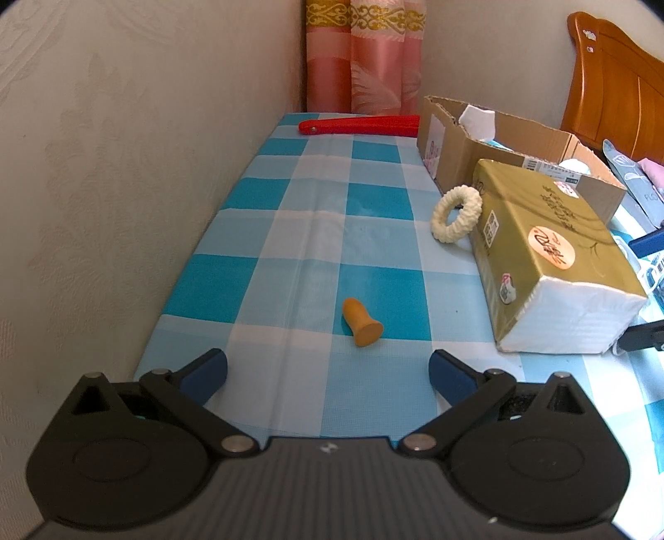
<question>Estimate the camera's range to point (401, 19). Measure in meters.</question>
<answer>0.360</answer>
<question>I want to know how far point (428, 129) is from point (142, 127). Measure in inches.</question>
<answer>10.9</answer>
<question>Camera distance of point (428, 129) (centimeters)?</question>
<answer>29.4</answer>
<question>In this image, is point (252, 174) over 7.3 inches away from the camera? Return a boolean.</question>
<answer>true</answer>
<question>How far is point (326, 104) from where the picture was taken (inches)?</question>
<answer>21.7</answer>
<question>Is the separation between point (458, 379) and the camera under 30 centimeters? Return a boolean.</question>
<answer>true</answer>
